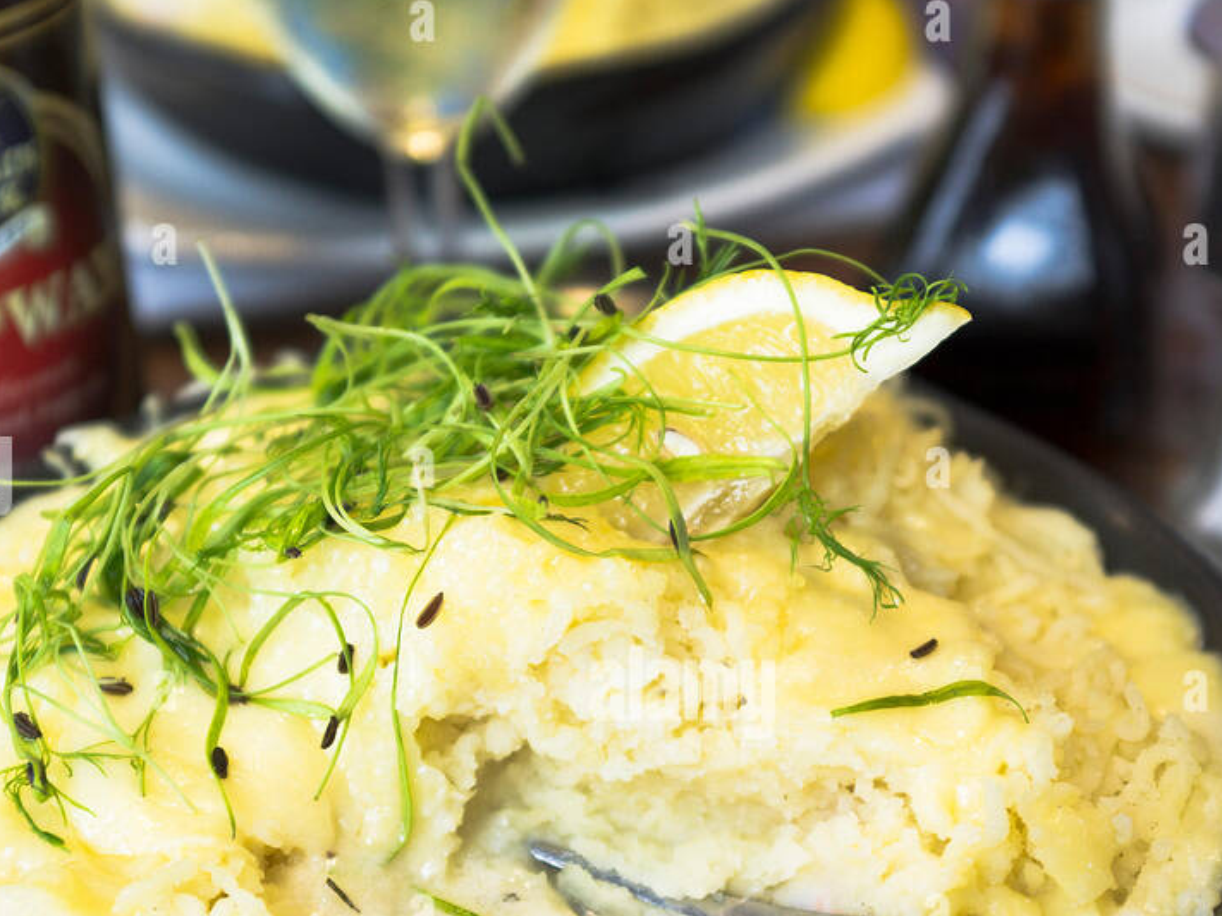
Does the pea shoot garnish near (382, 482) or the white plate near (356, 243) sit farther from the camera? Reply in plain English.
Comparing the pea shoot garnish near (382, 482) with the white plate near (356, 243), the object at greater depth is the white plate.
